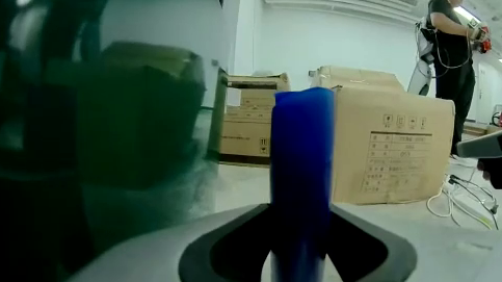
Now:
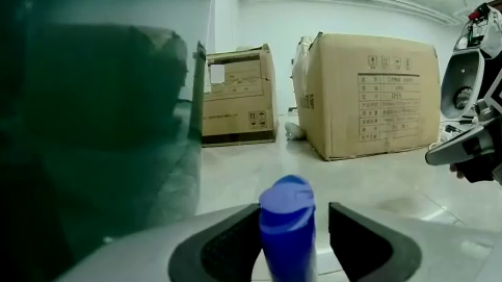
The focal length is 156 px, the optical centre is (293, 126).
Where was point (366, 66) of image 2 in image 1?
[380, 124]
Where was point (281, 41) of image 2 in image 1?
[301, 53]
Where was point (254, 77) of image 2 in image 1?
[268, 105]
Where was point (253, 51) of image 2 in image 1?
[270, 79]
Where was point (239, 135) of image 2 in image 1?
[249, 158]
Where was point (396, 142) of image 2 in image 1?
[396, 194]
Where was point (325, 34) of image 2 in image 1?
[345, 88]
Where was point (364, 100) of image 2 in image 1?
[372, 156]
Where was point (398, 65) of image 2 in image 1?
[413, 124]
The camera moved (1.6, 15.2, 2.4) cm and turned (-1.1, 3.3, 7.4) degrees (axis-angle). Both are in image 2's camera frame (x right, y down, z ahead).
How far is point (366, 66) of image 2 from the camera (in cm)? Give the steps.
Same point in image 1: (380, 124)
Lens distortion: too large to triangulate
Depth by eye ≈ 48.2 cm
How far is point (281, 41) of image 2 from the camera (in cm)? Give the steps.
Same point in image 1: (301, 53)
Lens distortion: too large to triangulate
Depth by eye ≈ 287.2 cm
